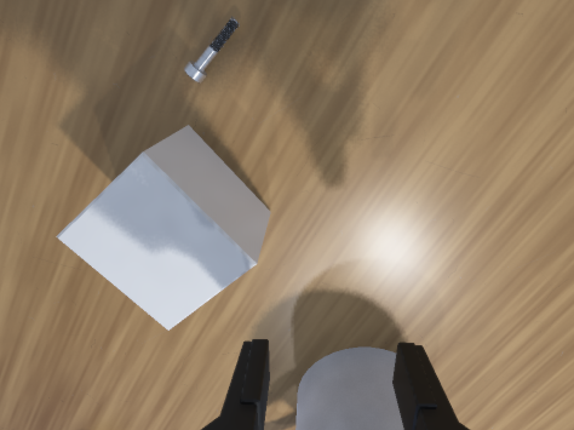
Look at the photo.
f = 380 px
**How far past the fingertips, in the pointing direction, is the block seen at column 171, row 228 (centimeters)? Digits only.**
2.6

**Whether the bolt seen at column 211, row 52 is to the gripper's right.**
no

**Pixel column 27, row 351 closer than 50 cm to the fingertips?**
yes

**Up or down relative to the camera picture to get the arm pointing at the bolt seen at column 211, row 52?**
up

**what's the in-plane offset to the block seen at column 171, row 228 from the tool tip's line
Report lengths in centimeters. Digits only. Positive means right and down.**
-6.2, -4.0

